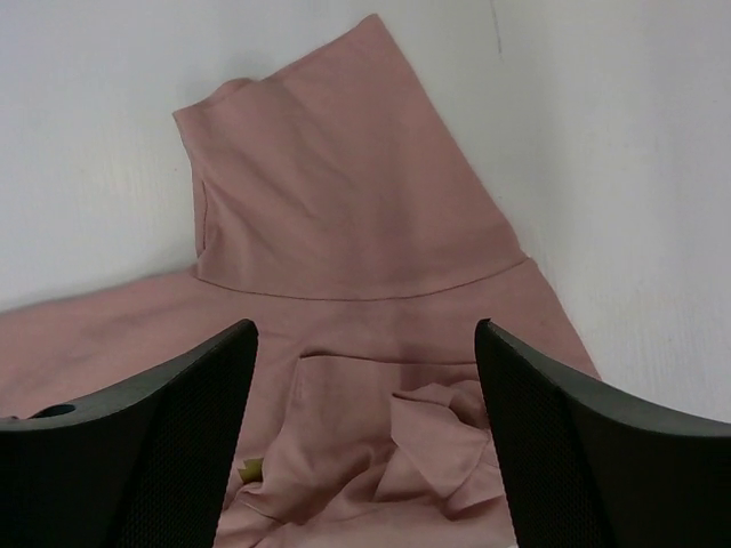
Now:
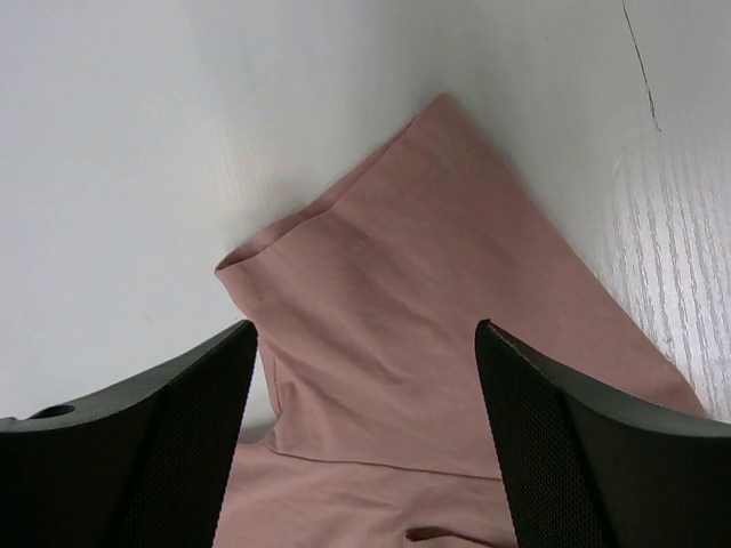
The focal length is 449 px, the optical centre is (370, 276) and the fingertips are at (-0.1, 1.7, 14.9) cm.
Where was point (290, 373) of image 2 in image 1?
[224, 208]
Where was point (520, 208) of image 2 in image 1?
[415, 96]
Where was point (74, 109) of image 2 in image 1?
out of view
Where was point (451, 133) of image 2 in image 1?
[375, 41]
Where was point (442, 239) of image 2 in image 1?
[360, 113]
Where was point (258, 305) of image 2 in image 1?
[207, 145]
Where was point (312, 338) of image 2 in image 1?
[247, 179]
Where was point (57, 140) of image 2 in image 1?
out of view
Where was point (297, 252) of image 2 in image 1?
[249, 105]
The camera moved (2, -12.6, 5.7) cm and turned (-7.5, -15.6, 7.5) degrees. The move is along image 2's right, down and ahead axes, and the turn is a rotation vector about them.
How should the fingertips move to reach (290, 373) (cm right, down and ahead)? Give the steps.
Same point in image 1: (224, 208)
Lens distortion: small
Without the rotation = (224, 208) rotated by (7.5, 15.6, -7.5) degrees = (338, 163)
Parallax in y = 163 - 373 = -210 px
Pixels from centre = 163 - 276 = -113 px
Depth = (focal length * move down - pixels from centre * move ahead) / parallax = (449 * (-12.6) - (-113) * 5.7) / (-210) = (-5657.4 - (-644.1)) / (-210) = -5013.3 / (-210) = 23.9 cm
Right of the camera = (x - centre x) * depth / focal length = (290 - 370) * 23.9 / 449 = -4.3 cm
Down from the camera = (y - centre y) * depth / focal length = (373 - 276) * 23.9 / 449 = 5.2 cm
From the fingertips = (right, down, depth) - fingertips = (-4.3, 5.2, 23.9) - (-0.1, 1.7, 14.9) = (-4.2, 3.5, 9.0) cm
Between the fingers? no
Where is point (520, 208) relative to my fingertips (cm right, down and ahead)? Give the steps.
Same point in image 1: (415, 96)
Lens distortion: small
Without the rotation = (415, 96) rotated by (7.5, 15.6, -7.5) degrees = (521, -4)
Parallax in y = -4 - 208 = -212 px
Pixels from centre = -4 - 276 = -280 px
Depth = (focal length * move down - pixels from centre * move ahead) / parallax = (449 * (-12.6) - (-280) * 5.7) / (-212) = (-5657.4 - (-1596)) / (-212) = -4061.4 / (-212) = 19.2 cm
Right of the camera = (x - centre x) * depth / focal length = (520 - 370) * 19.2 / 449 = 6.4 cm
Down from the camera = (y - centre y) * depth / focal length = (208 - 276) * 19.2 / 449 = -2.9 cm
From the fingertips = (right, down, depth) - fingertips = (6.4, -2.9, 19.2) - (-0.1, 1.7, 14.9) = (6.5, -4.6, 4.3) cm
Between the fingers? no
